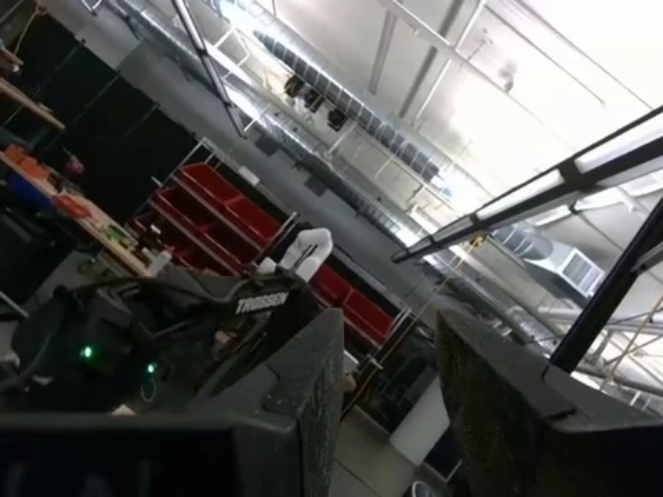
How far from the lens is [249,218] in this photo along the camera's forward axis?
4.931m

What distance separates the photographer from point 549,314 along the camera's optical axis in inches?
184.18

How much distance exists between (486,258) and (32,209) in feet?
13.546

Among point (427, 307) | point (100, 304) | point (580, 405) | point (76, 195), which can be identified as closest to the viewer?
point (580, 405)

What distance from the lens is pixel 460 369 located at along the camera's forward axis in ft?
0.281

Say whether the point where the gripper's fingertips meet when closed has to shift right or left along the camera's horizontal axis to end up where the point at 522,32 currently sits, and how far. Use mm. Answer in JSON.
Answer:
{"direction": "right", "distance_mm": 1150}

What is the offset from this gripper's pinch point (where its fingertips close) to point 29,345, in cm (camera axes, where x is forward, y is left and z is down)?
(27.8, 27.0, 6.2)

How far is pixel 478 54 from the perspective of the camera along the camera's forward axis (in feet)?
10.026

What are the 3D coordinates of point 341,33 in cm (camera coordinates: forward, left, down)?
(398.2, -9.6, -191.0)

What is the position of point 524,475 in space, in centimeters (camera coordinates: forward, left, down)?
(6.2, -2.8, 3.3)

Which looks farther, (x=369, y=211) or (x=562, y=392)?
(x=369, y=211)

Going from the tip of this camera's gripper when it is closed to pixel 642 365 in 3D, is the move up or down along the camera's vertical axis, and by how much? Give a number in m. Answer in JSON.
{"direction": "down", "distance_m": 1.022}

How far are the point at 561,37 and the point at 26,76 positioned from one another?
16.024ft

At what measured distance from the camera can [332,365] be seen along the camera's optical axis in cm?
8.4

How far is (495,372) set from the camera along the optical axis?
70 mm

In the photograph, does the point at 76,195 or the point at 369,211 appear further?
the point at 369,211

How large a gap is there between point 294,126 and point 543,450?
529.3 centimetres

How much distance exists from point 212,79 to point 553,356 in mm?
5232

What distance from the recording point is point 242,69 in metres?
5.152

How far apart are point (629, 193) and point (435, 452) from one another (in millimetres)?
3701

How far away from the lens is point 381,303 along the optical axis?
5247 mm

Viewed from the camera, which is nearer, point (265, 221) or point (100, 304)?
point (100, 304)

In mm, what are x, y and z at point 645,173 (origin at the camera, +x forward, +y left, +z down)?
(1583, -1160, -278)

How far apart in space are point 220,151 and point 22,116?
1921mm

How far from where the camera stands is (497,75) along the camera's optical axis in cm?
306.2

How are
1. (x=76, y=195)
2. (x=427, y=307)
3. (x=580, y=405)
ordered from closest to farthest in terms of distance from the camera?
(x=580, y=405) < (x=76, y=195) < (x=427, y=307)

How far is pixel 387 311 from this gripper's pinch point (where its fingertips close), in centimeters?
522.5
